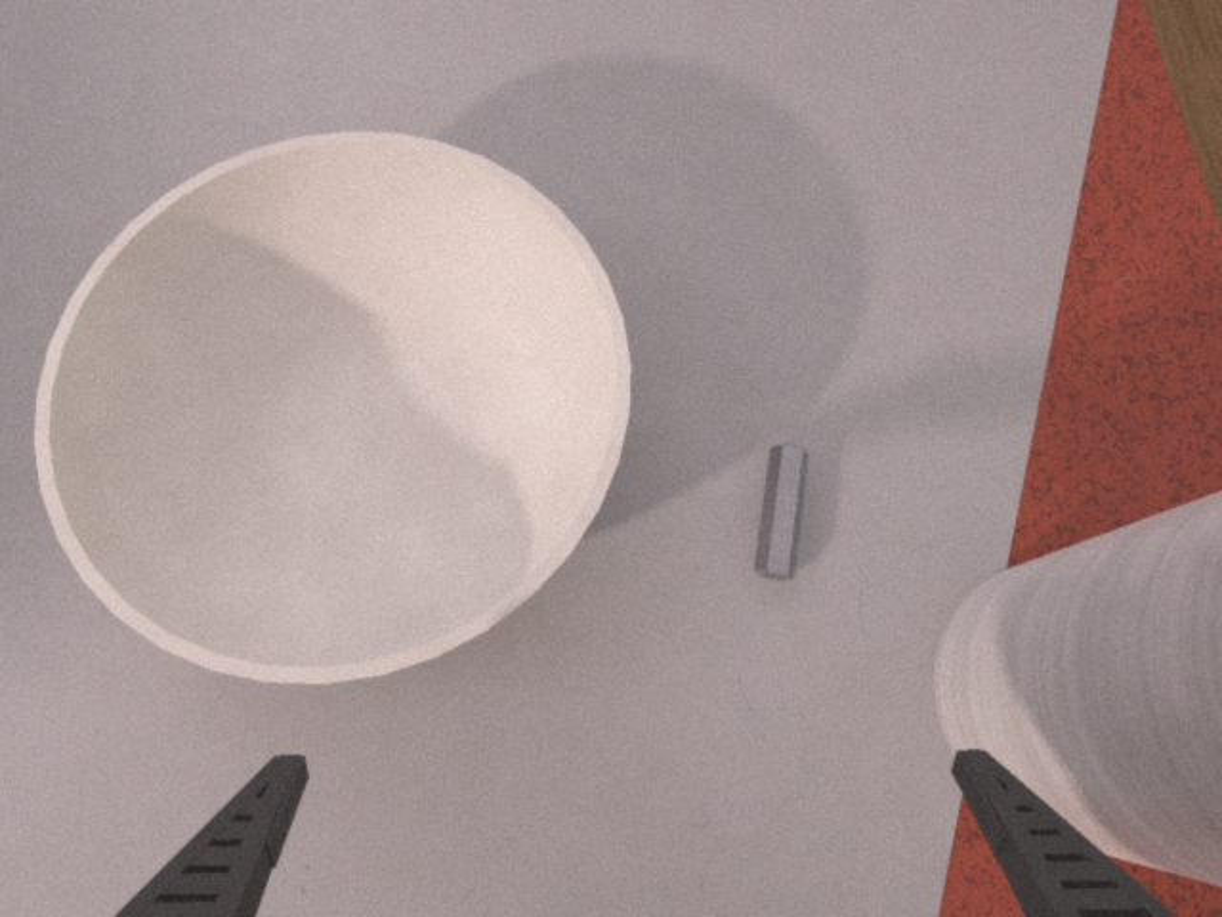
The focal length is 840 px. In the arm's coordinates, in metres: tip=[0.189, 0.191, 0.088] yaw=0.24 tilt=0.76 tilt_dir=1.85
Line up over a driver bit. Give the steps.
Driver bit: at (781, 512)
Going straight down, the gripper lands at: (626, 749)
Error right in the image ≈ 0.038 m
Error up in the image ≈ 0.055 m
Image right, in the arm's axes = (cos(yaw), sin(yaw)) = (cos(0.24), sin(0.24)) = (0.971, 0.238)
Image up, in the arm's axes = (-sin(yaw), cos(yaw)) = (-0.238, 0.971)
Move = error right × image right + error up × image up = 0.038 × (0.971, 0.238) + 0.055 × (-0.238, 0.971) = (0.024, 0.062) m
Target = tip + move = (0.189, 0.191) + (0.024, 0.062) = (0.213, 0.253) m
Distance to move = √(0.024² + 0.062²) = 0.066 m
Lined up before the move (within 0.02 m)? 0.066 ≥ 0.02, so no
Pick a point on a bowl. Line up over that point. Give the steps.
Bowl: at (333, 407)
Going straight down, the gripper lands at: (626, 749)
Error right in the image ≈ -0.074 m
Error up in the image ≈ 0.083 m
Image right, in the arm's axes = (cos(yaw), sin(yaw)) = (cos(0.24), sin(0.24)) = (0.971, 0.238)
Image up, in the arm's axes = (-sin(yaw), cos(yaw)) = (-0.238, 0.971)
Move = error right × image right + error up × image up = -0.074 × (0.971, 0.238) + 0.083 × (-0.238, 0.971) = (-0.092, 0.063) m
Target = tip + move = (0.189, 0.191) + (-0.092, 0.063) = (0.097, 0.254) m
Distance to move = √((-0.092)² + 0.063²) = 0.112 m
Lined up before the move (within 0.02 m)? 0.112 ≥ 0.02, so no
